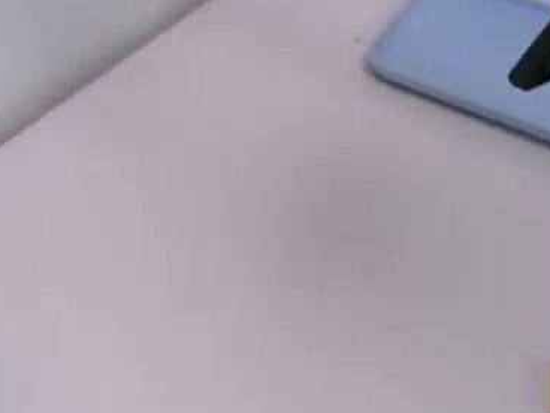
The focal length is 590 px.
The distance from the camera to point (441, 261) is 16.1 inches.
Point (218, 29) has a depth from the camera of 23.1 inches.
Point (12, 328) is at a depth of 12.5 inches.
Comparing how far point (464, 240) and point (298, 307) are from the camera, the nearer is point (298, 307).
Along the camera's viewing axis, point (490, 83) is 22.8 inches out.
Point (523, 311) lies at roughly 15.2 inches from the camera.
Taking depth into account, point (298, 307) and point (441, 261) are 4.5 inches apart.
